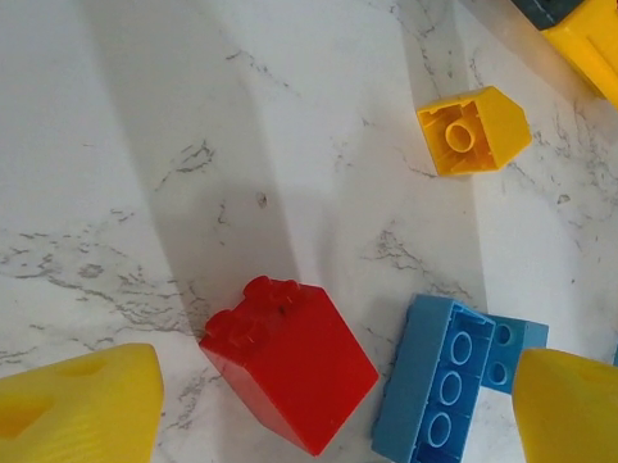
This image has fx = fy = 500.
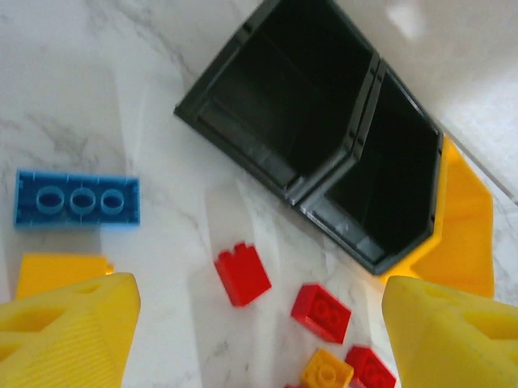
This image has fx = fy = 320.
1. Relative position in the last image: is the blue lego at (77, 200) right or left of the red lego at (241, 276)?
left
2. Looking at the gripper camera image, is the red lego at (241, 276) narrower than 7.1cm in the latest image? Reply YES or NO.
YES
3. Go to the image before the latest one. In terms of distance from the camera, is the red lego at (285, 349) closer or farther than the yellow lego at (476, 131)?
closer
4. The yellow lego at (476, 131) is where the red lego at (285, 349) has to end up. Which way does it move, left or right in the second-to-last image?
right
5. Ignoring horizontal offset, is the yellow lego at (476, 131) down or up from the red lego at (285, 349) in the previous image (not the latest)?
up
